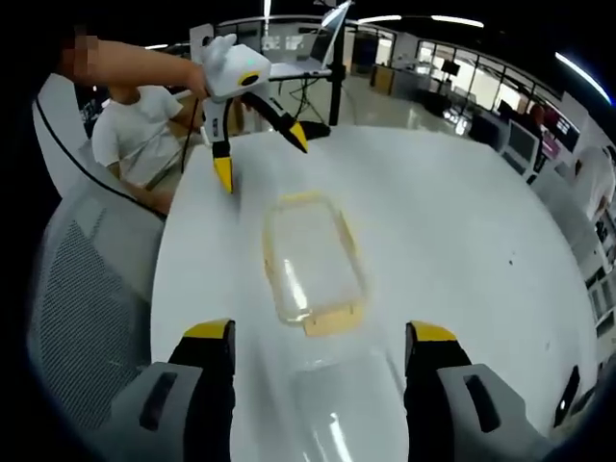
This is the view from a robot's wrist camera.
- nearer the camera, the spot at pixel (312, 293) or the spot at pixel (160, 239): the spot at pixel (312, 293)
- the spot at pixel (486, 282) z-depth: 232 mm
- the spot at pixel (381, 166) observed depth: 387 mm
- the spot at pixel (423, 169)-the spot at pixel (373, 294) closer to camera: the spot at pixel (373, 294)
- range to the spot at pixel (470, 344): 178 mm
